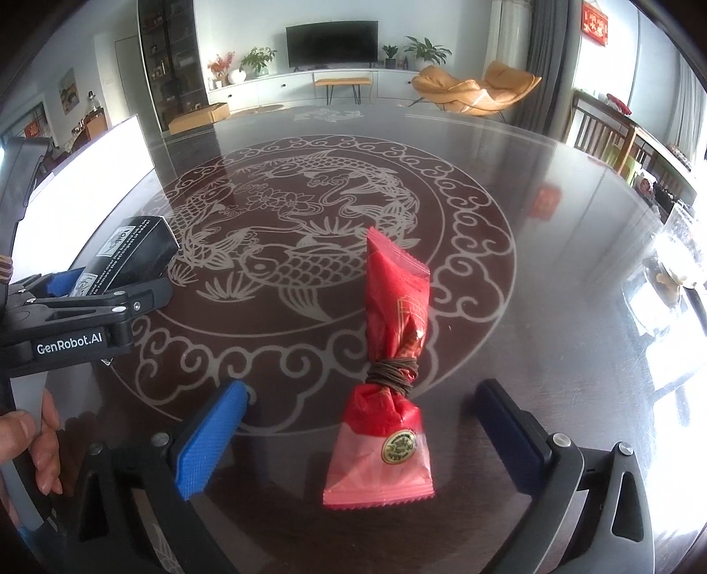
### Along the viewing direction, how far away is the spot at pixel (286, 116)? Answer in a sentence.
The camera sees the spot at pixel (286, 116) at a depth of 37.2 cm.

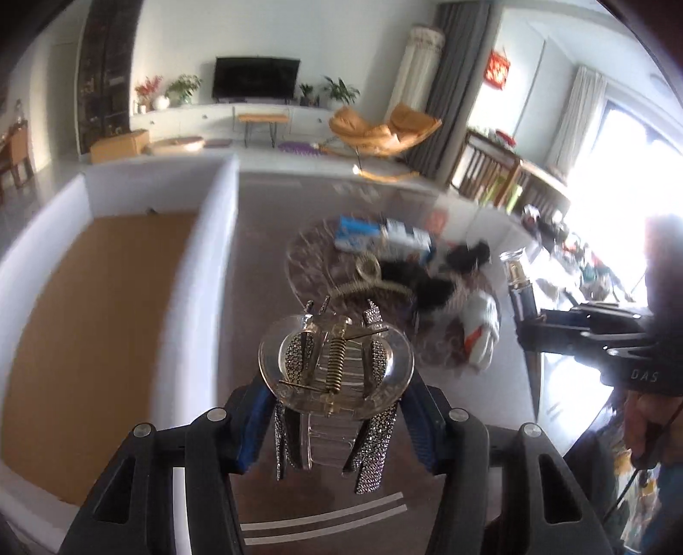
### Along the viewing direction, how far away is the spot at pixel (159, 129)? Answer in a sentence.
The camera sees the spot at pixel (159, 129) at a depth of 200.3 cm.

